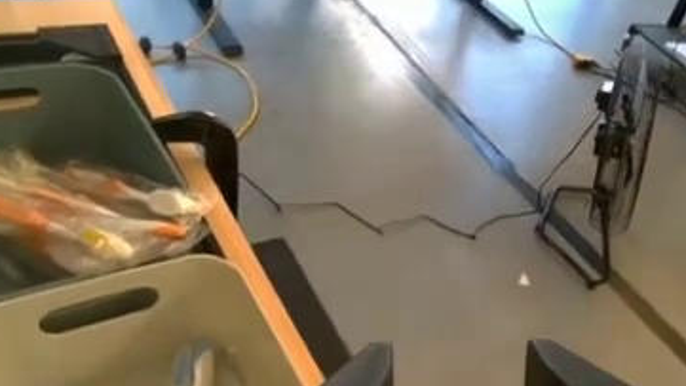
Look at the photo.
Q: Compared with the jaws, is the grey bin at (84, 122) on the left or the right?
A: left
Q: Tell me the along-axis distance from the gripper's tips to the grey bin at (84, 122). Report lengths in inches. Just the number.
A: 13.6
